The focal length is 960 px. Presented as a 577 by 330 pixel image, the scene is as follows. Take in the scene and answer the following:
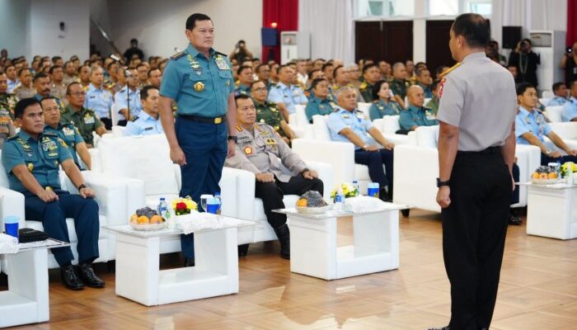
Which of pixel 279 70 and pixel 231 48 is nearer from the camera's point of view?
pixel 279 70

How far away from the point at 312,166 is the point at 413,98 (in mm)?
2737

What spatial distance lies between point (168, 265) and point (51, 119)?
3.95 feet

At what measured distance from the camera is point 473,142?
12.7 ft

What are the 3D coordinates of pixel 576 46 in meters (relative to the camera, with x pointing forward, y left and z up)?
(14.48, -4.32, 1.78)

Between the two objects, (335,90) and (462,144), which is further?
(335,90)

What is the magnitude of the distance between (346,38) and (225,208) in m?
12.8

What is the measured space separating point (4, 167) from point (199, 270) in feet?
4.19

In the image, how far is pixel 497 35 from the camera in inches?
625

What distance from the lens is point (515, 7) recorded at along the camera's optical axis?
51.0 feet

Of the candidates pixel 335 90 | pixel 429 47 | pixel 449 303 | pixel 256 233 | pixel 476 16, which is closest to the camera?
pixel 476 16

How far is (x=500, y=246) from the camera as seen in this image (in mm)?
4012

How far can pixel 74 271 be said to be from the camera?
539 centimetres

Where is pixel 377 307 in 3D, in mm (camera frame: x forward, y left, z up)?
(4883, -449, -720)

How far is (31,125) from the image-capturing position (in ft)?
18.1

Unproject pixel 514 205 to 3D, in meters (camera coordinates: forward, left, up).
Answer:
(7.62, -1.79, -0.32)

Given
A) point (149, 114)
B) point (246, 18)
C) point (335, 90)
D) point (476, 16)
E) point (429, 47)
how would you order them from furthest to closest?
point (246, 18), point (429, 47), point (335, 90), point (149, 114), point (476, 16)

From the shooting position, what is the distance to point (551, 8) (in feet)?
49.5

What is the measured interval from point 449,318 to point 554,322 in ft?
1.60

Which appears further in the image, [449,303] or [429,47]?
[429,47]

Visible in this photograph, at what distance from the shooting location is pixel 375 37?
18.2 m

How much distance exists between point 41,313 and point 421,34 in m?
13.5

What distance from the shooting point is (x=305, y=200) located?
5.57 m
